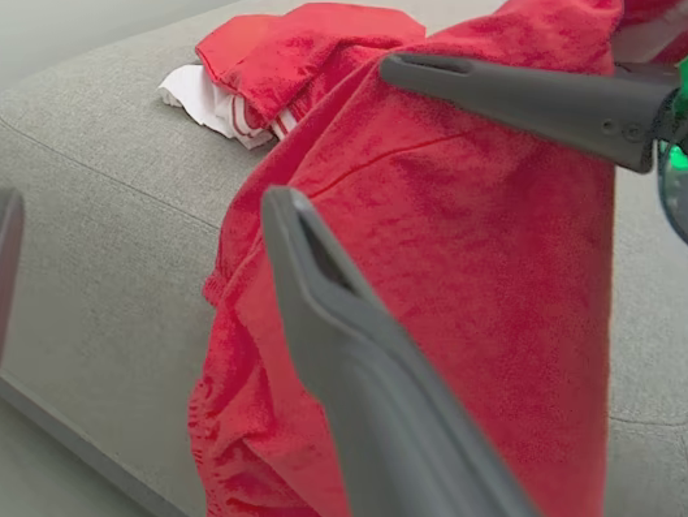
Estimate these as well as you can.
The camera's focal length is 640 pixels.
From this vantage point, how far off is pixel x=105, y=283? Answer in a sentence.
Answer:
The distance between the camera and pixel x=105, y=283 comes out to 41.1 cm.
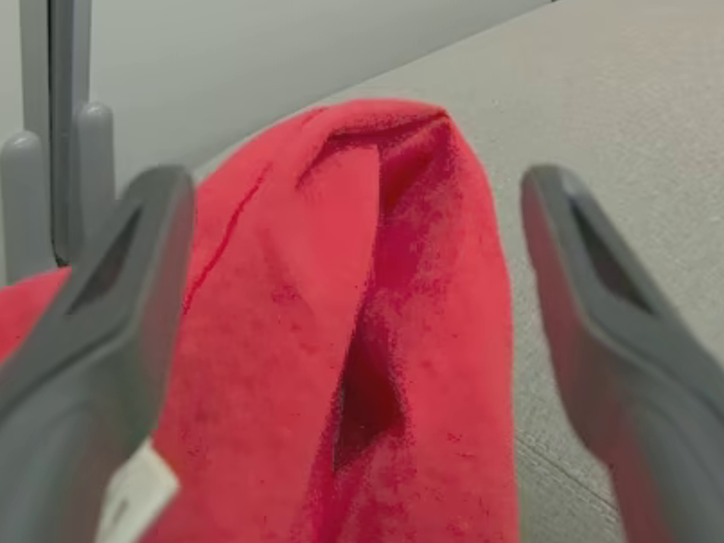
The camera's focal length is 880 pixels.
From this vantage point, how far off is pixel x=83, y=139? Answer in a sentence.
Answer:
The distance between the camera and pixel x=83, y=139 comes out to 80.4 cm.
